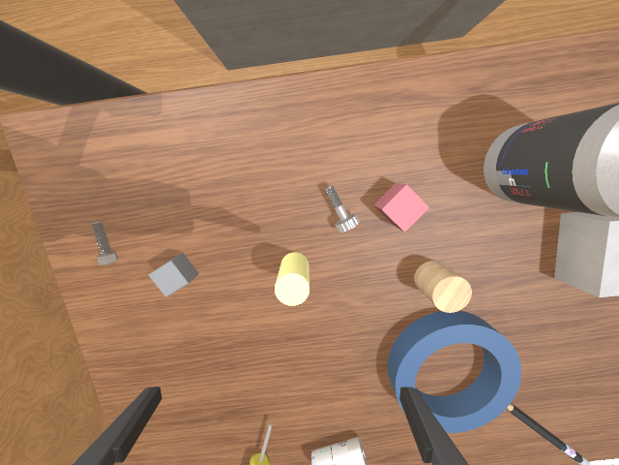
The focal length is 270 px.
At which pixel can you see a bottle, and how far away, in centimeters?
(560, 163), 15.6 centimeters

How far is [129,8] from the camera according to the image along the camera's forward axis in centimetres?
97.4

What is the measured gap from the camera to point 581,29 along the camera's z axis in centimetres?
100.6

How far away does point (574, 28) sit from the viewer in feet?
3.299

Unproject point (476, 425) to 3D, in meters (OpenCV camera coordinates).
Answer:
(0.153, 0.177, 0.250)

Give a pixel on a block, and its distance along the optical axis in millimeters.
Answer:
[401, 206], 204 millimeters

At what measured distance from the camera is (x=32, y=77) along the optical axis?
396 millimetres

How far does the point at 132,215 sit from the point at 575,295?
39.9 cm

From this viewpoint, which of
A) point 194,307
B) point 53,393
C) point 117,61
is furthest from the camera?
point 117,61

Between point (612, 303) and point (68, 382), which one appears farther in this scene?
point (68, 382)

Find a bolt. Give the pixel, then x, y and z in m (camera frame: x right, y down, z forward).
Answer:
[344, 219], at (0.028, -0.010, 0.218)

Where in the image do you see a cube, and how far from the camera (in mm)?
(174,275), 216 mm

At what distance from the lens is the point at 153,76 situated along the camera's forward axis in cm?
102.3

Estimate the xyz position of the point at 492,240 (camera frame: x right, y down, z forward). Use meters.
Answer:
(0.159, 0.007, 0.237)

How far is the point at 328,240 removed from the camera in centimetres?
23.5

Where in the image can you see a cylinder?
(293, 280)

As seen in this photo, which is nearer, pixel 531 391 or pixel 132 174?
pixel 132 174

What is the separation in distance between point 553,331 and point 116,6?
4.826ft

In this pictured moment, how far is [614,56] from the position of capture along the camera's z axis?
207 mm

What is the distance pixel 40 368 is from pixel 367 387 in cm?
45.8

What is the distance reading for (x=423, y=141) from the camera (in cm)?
21.8

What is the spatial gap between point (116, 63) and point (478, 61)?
126.9 cm
